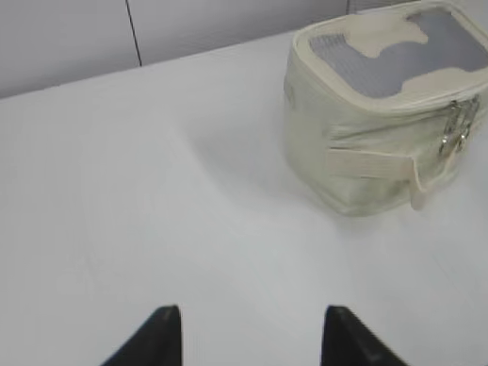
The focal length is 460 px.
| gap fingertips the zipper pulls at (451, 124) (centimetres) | 34.7 |
